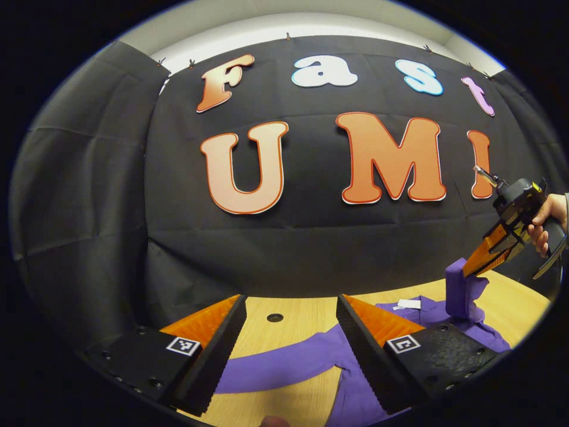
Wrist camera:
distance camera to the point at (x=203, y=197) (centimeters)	71
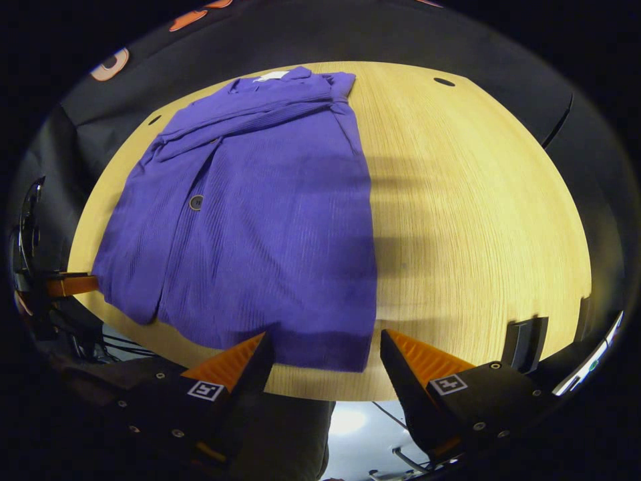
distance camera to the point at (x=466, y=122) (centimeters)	24
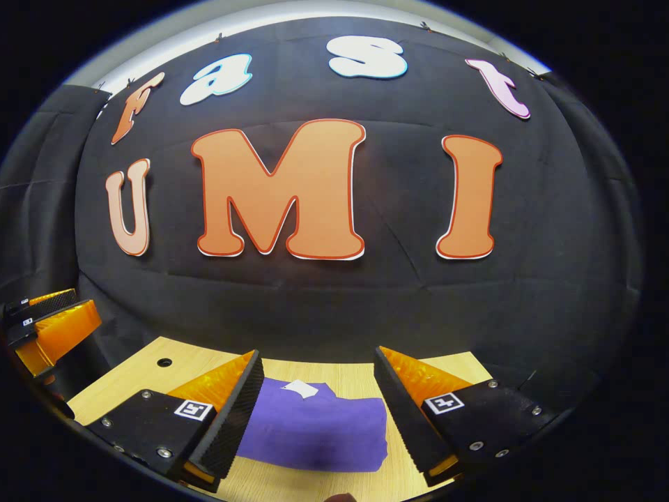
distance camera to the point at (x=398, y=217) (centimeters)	41
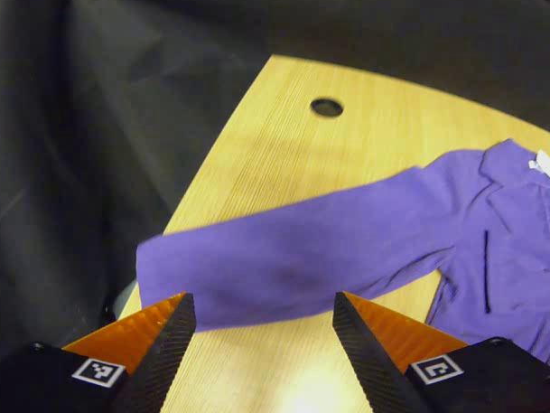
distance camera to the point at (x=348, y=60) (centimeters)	50
